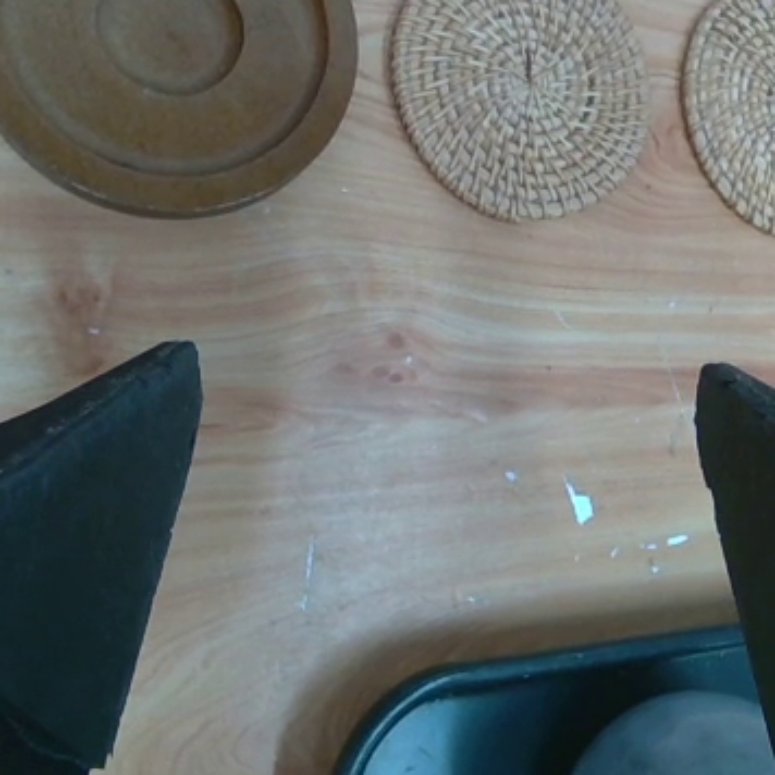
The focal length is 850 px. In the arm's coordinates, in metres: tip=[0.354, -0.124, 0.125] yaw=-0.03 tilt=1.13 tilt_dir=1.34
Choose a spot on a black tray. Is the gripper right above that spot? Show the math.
Black tray: at (501, 719)
Going straight down, the gripper lands at: (295, 403)
Error right in the picture ≈ 0.070 m
Error up in the picture ≈ -0.093 m
Picture right, in the arm's axes = (cos(yaw), sin(yaw)) = (cos(-0.03), sin(-0.03)) = (1.000, -0.030)
Picture up, in the arm's axes = (-sin(yaw), cos(yaw)) = (0.030, 1.000)
Move = error right × picture right + error up × picture up = 0.070 × (1.000, -0.030) + (-0.093) × (0.030, 1.000) = (0.067, -0.095) m
Goal = tip + move = (0.354, -0.124) + (0.067, -0.095) = (0.421, -0.219) m
Length of the move = √(0.067² + (-0.095)²) = 0.116 m
Lined up (within 0.02 m)? 0.116 ≥ 0.02, so no
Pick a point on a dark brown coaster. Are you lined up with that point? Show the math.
Dark brown coaster: at (157, 33)
Going straight down, the gripper lands at: (295, 403)
Error right in the picture ≈ -0.050 m
Error up in the picture ≈ 0.102 m
Picture right, in the arm's axes = (cos(yaw), sin(yaw)) = (cos(-0.03), sin(-0.03)) = (1.000, -0.030)
Picture up, in the arm's axes = (-sin(yaw), cos(yaw)) = (0.030, 1.000)
Move = error right × picture right + error up × picture up = -0.050 × (1.000, -0.030) + 0.102 × (0.030, 1.000) = (-0.047, 0.103) m
Goal = tip + move = (0.354, -0.124) + (-0.047, 0.103) = (0.307, -0.021) m
Length of the move = √((-0.047)² + 0.103²) = 0.113 m
Lined up (within 0.02 m)? 0.113 ≥ 0.02, so no
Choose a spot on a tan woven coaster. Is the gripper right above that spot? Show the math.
Tan woven coaster: at (514, 53)
Going straight down, the gripper lands at: (295, 403)
Error right in the picture ≈ 0.064 m
Error up in the picture ≈ 0.121 m
Picture right, in the arm's axes = (cos(yaw), sin(yaw)) = (cos(-0.03), sin(-0.03)) = (1.000, -0.030)
Picture up, in the arm's axes = (-sin(yaw), cos(yaw)) = (0.030, 1.000)
Move = error right × picture right + error up × picture up = 0.064 × (1.000, -0.030) + 0.121 × (0.030, 1.000) = (0.068, 0.119) m
Goal = tip + move = (0.354, -0.124) + (0.068, 0.119) = (0.422, -0.005) m
Length of the move = √(0.068² + 0.119²) = 0.137 m
Lined up (within 0.02 m)? 0.137 ≥ 0.02, so no
